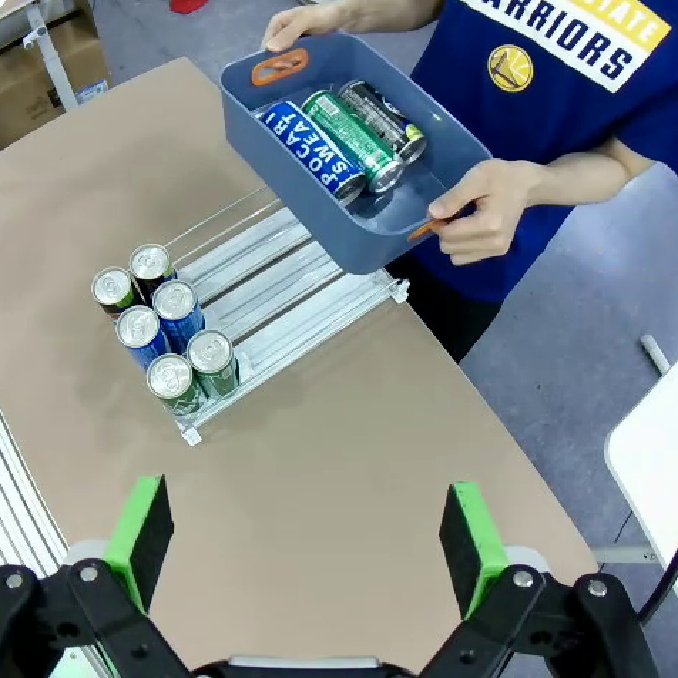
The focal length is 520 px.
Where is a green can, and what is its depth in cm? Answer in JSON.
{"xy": [211, 356], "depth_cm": 56.7}
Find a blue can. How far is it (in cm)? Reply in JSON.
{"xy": [309, 144], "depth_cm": 51.2}
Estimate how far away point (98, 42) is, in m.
1.630
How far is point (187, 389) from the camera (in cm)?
55.5
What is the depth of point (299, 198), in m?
0.526
